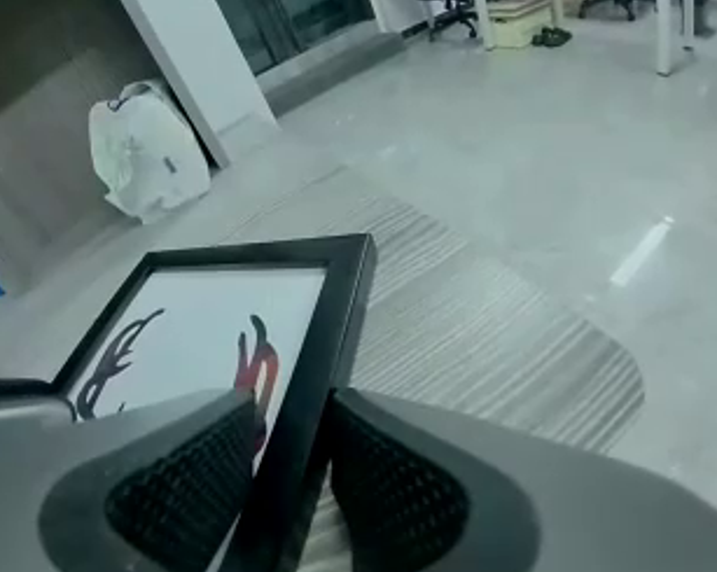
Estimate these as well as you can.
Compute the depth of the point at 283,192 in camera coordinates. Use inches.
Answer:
9.0
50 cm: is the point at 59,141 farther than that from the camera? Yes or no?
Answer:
no
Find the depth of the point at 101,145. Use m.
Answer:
0.229
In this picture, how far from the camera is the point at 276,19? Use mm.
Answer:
2541
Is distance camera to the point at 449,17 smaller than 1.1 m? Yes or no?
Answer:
no
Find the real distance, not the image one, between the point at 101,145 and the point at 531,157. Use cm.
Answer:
146.6
